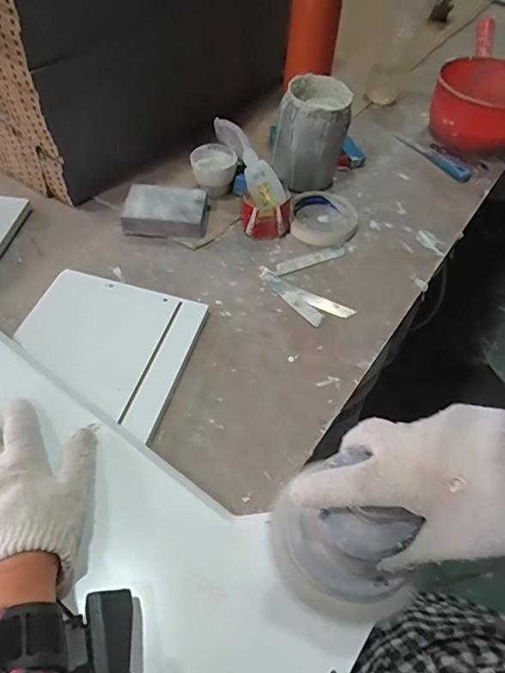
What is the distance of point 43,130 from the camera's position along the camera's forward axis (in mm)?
559

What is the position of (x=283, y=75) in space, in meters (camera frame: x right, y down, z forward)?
(0.049, -0.406, 0.751)

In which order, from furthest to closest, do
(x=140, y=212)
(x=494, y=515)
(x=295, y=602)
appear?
(x=140, y=212), (x=295, y=602), (x=494, y=515)

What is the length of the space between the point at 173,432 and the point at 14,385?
0.495 feet

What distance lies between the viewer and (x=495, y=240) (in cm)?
198.7

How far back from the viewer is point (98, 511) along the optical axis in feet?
1.21

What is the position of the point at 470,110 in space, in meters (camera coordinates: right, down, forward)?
(0.321, -0.334, 0.714)

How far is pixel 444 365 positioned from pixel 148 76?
1207 mm

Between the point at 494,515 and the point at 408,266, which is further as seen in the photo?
the point at 408,266

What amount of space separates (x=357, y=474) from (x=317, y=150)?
47.2 cm

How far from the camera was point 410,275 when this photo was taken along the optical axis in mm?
589

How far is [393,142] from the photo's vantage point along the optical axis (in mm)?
781

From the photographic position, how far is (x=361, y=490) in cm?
28.6

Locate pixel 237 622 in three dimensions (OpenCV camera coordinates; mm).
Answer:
(-10, 199, 335)

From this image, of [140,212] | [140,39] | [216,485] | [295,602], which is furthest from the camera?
[140,39]

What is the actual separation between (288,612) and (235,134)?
51.5 cm

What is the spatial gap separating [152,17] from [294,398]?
0.56 meters

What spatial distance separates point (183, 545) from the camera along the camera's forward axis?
35.9 cm

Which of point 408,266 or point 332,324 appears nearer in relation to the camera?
point 332,324

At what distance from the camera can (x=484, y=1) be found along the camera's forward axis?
4.064ft

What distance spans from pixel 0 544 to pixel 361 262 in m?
0.47

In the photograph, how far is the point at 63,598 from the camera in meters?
0.34

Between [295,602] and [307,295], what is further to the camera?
[307,295]
